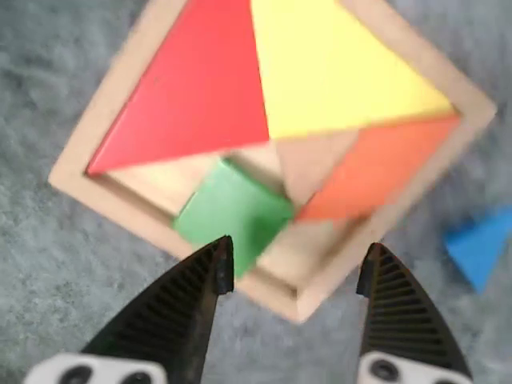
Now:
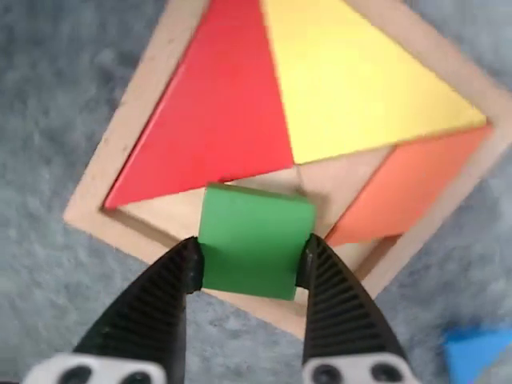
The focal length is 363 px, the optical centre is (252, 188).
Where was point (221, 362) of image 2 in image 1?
[228, 322]
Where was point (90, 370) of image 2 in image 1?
on the gripper
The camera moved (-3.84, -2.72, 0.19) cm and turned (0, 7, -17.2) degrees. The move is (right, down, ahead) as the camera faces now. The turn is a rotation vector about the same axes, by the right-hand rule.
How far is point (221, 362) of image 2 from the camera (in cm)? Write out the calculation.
In image 1: (228, 322)
Lens distortion: small
Corrected for the turn = (228, 322) rotated by (0, -7, 17.2) degrees = (144, 305)
Parallax in x = 144 - 221 = -77 px
Pixels from centre = 144 - 252 = -108 px
Depth = (focal length * move right - pixels from centre * move ahead) / parallax = (363 * (-3.84) - (-108) * 0.19) / (-77) = (-1393.92 - (-20.52)) / (-77) = -1373.4 / (-77) = 17.8 cm
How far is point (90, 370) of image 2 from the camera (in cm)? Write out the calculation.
In image 1: it moves with the camera, so can't triangulate
Depth: about 7.2 cm
